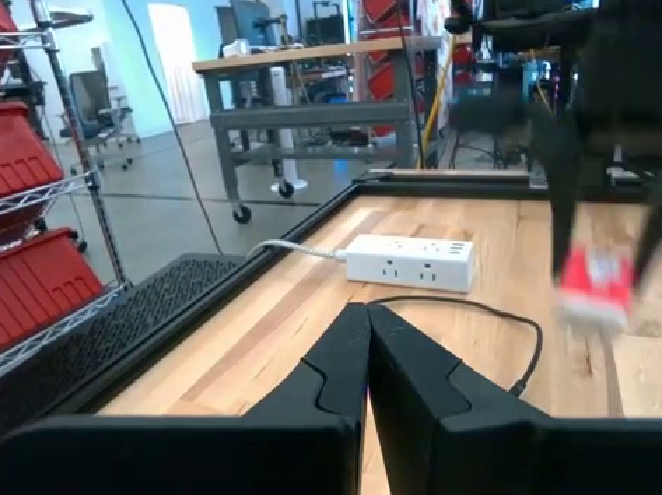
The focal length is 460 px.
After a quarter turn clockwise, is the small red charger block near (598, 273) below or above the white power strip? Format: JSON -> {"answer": "below"}
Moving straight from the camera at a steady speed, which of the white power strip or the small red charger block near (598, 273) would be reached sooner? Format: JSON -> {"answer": "the small red charger block"}
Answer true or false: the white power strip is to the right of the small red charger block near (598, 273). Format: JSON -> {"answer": "false"}
